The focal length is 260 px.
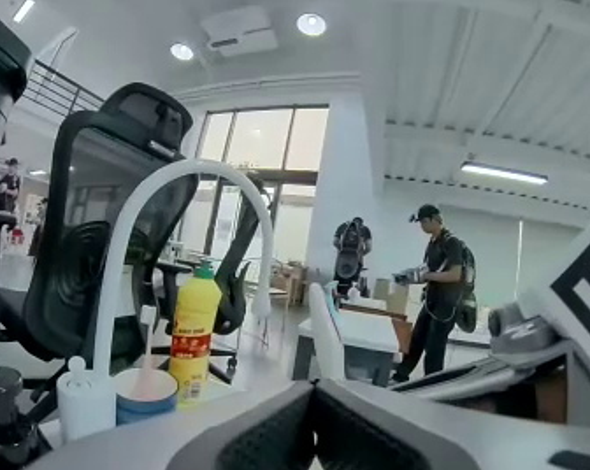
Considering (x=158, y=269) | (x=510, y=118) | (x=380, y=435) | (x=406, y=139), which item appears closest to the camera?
(x=380, y=435)

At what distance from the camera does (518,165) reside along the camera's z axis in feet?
9.307

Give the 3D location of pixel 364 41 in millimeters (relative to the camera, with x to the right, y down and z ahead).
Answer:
(465, -1384, 1622)

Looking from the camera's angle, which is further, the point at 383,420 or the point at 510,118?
the point at 510,118

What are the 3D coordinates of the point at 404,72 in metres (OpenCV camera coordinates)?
(0.973, -1.508, 2.119)

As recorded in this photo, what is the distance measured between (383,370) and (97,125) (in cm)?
118.6

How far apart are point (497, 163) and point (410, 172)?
1461mm

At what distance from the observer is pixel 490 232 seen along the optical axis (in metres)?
4.044

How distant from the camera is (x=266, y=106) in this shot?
582.3 centimetres

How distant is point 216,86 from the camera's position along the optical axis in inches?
209.78

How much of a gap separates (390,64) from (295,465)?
259.3 centimetres

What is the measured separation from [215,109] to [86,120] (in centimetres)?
652.1

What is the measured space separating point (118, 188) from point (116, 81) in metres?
5.797

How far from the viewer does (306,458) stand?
8.6 cm

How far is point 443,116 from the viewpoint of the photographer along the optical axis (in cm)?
257.3

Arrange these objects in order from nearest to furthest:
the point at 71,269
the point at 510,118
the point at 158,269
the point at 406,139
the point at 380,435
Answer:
the point at 380,435 < the point at 71,269 < the point at 158,269 < the point at 510,118 < the point at 406,139

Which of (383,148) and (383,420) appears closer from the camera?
(383,420)

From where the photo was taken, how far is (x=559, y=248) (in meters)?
3.437

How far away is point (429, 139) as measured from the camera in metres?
2.881

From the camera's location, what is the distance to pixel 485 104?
2149 millimetres

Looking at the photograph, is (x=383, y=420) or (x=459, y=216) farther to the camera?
(x=459, y=216)

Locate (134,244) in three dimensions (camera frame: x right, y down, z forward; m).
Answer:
(-0.504, 0.023, 0.767)

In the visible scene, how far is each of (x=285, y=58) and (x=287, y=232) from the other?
11.500 ft
